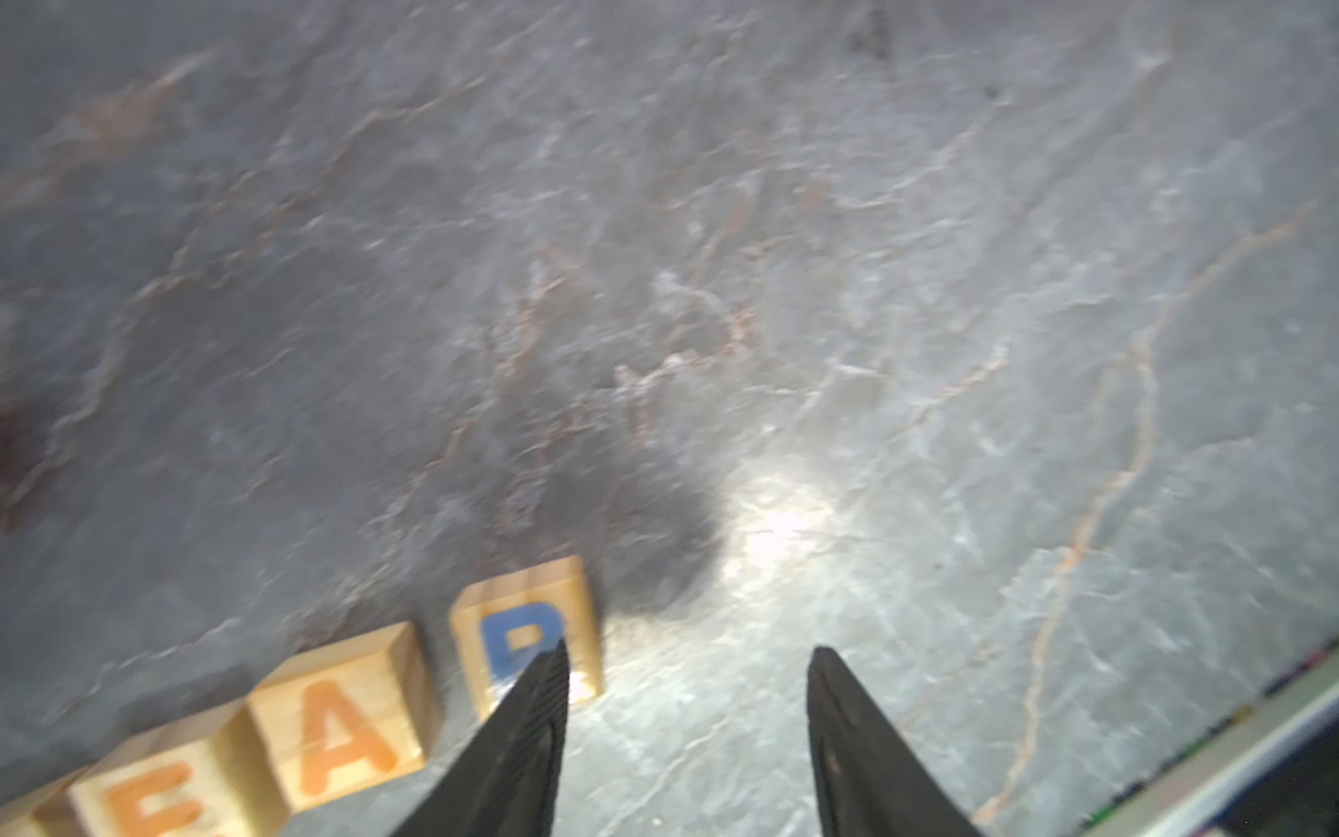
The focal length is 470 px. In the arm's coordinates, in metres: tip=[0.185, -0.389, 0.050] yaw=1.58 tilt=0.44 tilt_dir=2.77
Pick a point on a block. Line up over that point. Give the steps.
Block: pixel (346, 710)
Going straight down, the gripper lands at: (651, 604)
Offset right in the picture ≈ -0.070 m
Offset up in the picture ≈ -0.010 m
Picture right, in the arm's axes = (cos(yaw), sin(yaw)) = (cos(1.58), sin(1.58)) = (-0.009, 1.000)
Picture up, in the arm's axes = (-sin(yaw), cos(yaw)) = (-1.000, -0.009)
Move = offset right × picture right + offset up × picture up = -0.070 × (-0.009, 1.000) + (-0.010) × (-1.000, -0.009) = (0.011, -0.070) m
Target = tip + move = (0.185, -0.389) + (0.011, -0.070) = (0.196, -0.459) m
Length of the move = √(0.011² + (-0.070)²) = 0.071 m
Already lined up (within 0.02 m)? 0.071 ≥ 0.02, so no
